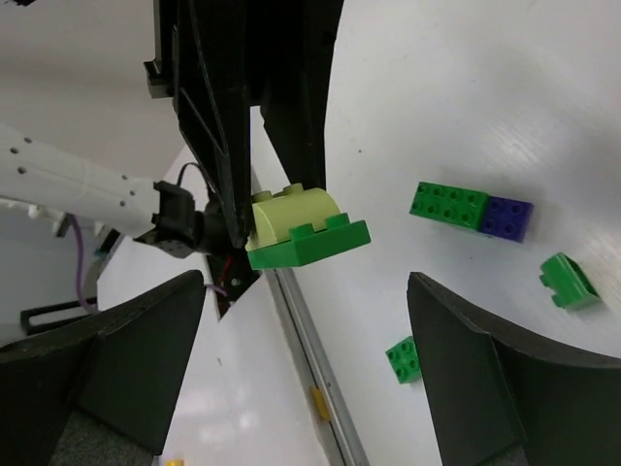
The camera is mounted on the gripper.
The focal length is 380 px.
If the small green plastic brick at pixel (456,206) had to be moved to sit on the centre marker, should it go right or left?
[A] right [B] left
[B] left

If I'm facing the camera, should I look to my right or left of the cream rounded studded plastic brick at pixel (296,206) to find the small green plastic brick at pixel (456,206)?
[A] right [B] left
[B] left

If a flash went off at the camera, which object would its light reach last, the small green plastic brick at pixel (456,206) or the cream rounded studded plastic brick at pixel (296,206)?
[A] the cream rounded studded plastic brick [B] the small green plastic brick
[B] the small green plastic brick

